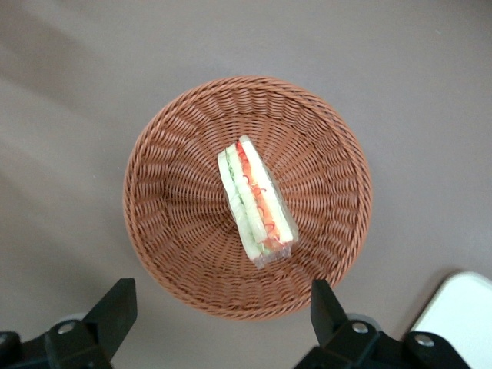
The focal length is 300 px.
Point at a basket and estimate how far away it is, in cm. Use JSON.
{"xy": [170, 231], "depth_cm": 39.7}
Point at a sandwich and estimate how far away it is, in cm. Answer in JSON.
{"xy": [256, 202], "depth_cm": 30.3}
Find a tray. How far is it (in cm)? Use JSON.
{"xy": [464, 315], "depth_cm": 41.9}
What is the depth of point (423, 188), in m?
0.399
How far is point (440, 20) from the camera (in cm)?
37.2
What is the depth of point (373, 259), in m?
0.412
